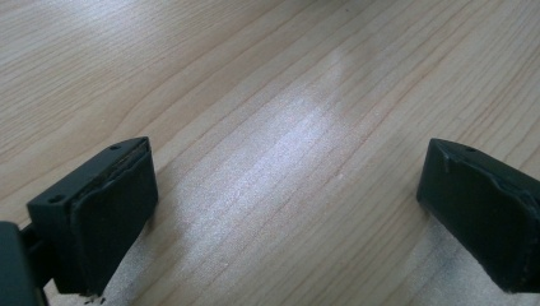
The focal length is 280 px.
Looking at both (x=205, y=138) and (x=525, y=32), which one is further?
(x=525, y=32)

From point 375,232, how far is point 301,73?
70mm

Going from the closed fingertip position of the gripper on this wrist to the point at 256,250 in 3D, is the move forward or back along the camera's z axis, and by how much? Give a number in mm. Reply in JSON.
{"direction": "back", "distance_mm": 20}

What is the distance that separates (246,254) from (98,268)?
43 mm

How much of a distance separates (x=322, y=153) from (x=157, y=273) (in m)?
0.070

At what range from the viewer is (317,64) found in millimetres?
121

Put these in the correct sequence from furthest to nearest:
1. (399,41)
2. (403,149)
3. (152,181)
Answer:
(399,41)
(403,149)
(152,181)

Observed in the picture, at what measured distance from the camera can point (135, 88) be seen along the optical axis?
0.375 feet

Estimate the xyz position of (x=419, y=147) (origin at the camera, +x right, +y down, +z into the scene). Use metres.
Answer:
(0.058, -0.002, 0.107)

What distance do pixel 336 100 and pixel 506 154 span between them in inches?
2.68

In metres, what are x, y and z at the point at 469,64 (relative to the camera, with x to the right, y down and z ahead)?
(0.089, -0.040, 0.123)

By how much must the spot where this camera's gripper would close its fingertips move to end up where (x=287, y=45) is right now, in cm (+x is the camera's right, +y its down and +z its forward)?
(-0.2, -5.1, 1.3)

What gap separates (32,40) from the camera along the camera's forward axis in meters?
0.123

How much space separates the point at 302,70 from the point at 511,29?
0.343 feet

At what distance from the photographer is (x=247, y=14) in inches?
5.19

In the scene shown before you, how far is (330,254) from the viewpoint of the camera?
91 mm

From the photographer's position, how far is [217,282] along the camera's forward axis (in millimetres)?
87

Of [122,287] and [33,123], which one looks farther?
[33,123]

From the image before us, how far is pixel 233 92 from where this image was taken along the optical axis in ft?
0.376

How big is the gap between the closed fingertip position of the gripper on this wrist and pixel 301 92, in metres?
0.028

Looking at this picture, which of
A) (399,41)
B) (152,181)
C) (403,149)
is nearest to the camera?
(152,181)

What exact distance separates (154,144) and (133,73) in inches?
1.43

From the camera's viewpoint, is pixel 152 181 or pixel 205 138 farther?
pixel 205 138

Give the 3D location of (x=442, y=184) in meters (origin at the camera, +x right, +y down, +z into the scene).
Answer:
(0.048, 0.009, 0.077)

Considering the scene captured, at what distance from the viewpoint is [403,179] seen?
4.00 inches

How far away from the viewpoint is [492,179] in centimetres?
6.3

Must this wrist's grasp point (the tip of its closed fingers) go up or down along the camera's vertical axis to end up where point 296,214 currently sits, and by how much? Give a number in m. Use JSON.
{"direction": "down", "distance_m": 0.019}
